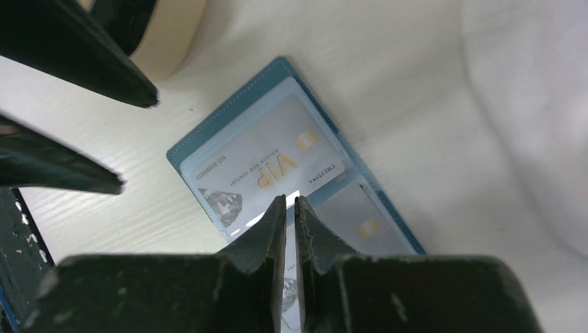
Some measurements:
Find the depth of point [265, 161]. In centimeters, please. Leave out the unit. Answer: 18.2
distance from camera to point [432, 229] (centimeters)? Leave out the unit. Answer: 17.4
Can you measure point [202, 191] to point [463, 119] (centimeters)? Leave out the unit. Answer: 16.1
Point [432, 229] to point [244, 101], how far (centimeters)? Leave out the unit. Answer: 13.6
the depth at point [244, 101] (centimeters)? Leave out the unit. Answer: 18.5
Given point [463, 119] and point [202, 191], return the one closer to the camera. Answer: point [463, 119]
Pick the nearer of point [42, 275] and point [78, 171]. Answer: point [78, 171]
